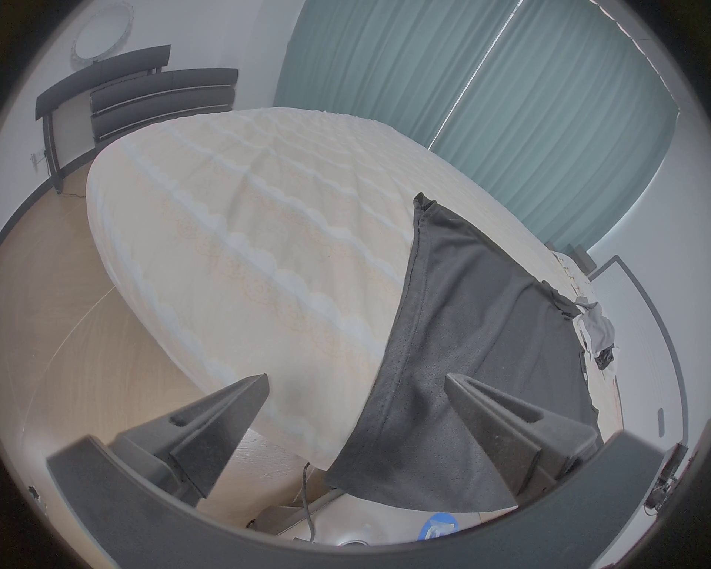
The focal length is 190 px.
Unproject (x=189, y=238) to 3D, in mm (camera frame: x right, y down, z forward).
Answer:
(-127, -36, 118)

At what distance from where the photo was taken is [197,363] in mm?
99

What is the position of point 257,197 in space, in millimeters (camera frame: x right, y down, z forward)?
(-97, -87, 169)

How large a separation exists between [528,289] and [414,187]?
12.61 inches

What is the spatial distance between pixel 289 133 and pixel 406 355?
17.23 inches

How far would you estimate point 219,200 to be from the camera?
14.8 cm

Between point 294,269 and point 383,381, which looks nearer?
point 383,381

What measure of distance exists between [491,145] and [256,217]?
1.69 meters

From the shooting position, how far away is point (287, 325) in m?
0.12

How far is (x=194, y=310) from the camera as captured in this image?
0.10 m

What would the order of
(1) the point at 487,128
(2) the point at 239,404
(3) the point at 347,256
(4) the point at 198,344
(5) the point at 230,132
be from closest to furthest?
(2) the point at 239,404 → (4) the point at 198,344 → (3) the point at 347,256 → (5) the point at 230,132 → (1) the point at 487,128

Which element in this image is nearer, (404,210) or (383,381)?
(383,381)

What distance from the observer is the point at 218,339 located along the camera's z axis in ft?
0.33

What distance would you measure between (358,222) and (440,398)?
18.2 centimetres

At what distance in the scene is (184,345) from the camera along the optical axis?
9.9 centimetres

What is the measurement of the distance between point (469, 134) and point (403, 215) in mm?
1486

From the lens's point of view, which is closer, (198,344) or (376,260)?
(198,344)

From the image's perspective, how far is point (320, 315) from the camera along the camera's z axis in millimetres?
128

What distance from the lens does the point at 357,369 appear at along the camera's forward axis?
0.12 metres

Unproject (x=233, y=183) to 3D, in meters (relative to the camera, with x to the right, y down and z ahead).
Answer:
(-0.127, -0.106, 0.167)

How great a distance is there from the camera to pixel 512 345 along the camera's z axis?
186 millimetres

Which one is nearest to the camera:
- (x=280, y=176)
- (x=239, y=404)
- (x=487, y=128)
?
(x=239, y=404)

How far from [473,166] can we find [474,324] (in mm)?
1572
